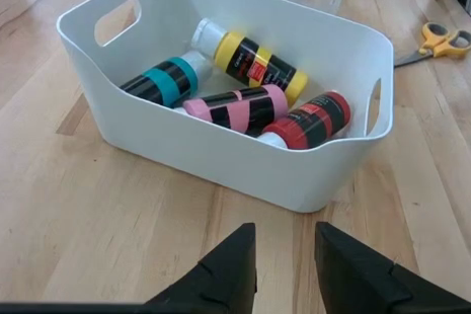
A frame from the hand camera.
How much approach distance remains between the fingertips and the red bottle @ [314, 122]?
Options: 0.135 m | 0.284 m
0.135 m
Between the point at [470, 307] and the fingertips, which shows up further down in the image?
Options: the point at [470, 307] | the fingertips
the point at [470, 307]
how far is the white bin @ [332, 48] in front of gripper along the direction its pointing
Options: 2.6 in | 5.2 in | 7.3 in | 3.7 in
7.3 in
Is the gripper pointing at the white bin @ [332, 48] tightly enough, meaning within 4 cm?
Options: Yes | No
No
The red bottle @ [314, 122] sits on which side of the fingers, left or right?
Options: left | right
right
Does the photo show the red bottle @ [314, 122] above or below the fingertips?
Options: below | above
above
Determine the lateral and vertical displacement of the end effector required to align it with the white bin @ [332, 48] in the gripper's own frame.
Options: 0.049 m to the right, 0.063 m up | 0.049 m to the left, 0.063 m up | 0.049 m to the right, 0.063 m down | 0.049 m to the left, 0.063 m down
0.049 m to the right, 0.063 m up
